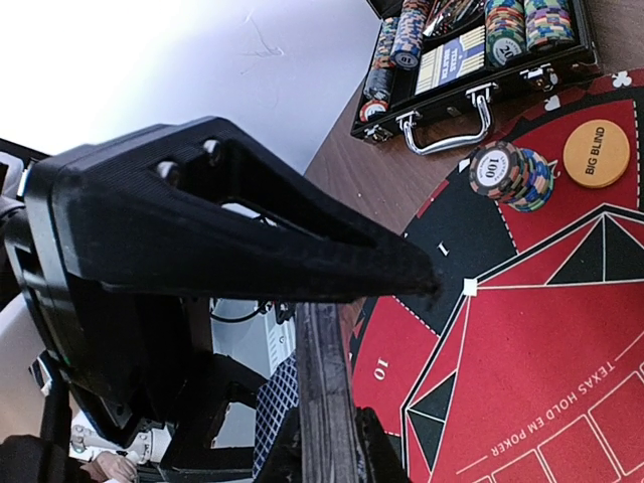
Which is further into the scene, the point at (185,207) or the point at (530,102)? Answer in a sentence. Between the point at (185,207) and the point at (530,102), the greater distance from the camera belongs to the point at (530,102).
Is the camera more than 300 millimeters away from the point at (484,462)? No
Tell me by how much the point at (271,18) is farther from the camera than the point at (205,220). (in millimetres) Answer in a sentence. How much farther the point at (271,18) is than the point at (205,220) from the camera: 428 millimeters.
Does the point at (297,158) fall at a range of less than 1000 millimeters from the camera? Yes
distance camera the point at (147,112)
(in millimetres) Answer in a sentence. From the viewpoint of this photo, the point at (147,112) is 539 millimeters away.
